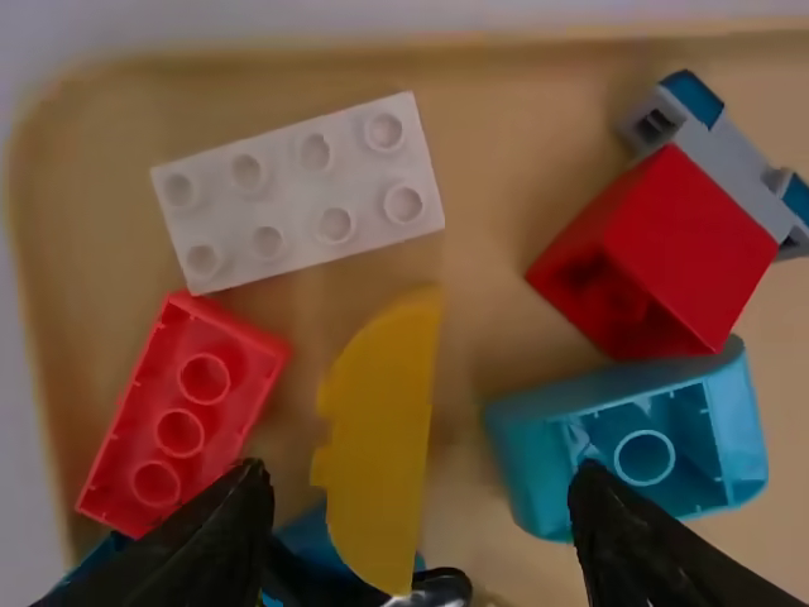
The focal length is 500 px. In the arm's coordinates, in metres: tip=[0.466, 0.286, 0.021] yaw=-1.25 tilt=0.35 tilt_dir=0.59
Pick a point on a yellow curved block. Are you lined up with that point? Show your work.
Yellow curved block: pixel (386, 431)
Going straight down, the gripper lands at: (421, 469)
Gap right in the image ≈ -0.008 m
Gap up in the image ≈ 0.008 m
Image right, in the arm's axes = (cos(yaw), sin(yaw)) = (cos(-1.25), sin(-1.25)) = (0.315, -0.949)
Image up, in the arm's axes = (-sin(yaw), cos(yaw)) = (0.949, 0.315)
Move = gap right × image right + gap up × image up = -0.008 × (0.315, -0.949) + 0.008 × (0.949, 0.315) = (0.005, 0.010) m
Goal = tip + move = (0.466, 0.286) + (0.005, 0.010) = (0.471, 0.296) m
Length of the move = √(0.005² + 0.010²) = 0.011 m
Lined up (within 0.02 m)? 0.011 < 0.02, so yes
